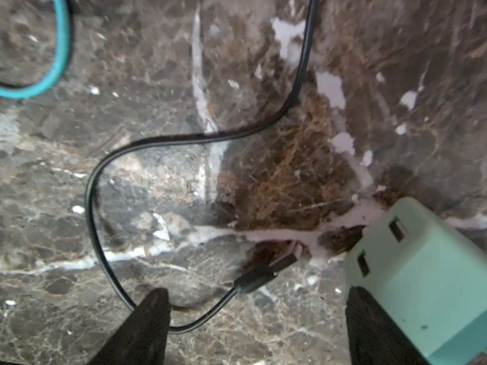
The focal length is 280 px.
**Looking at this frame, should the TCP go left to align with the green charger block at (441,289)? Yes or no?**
No.

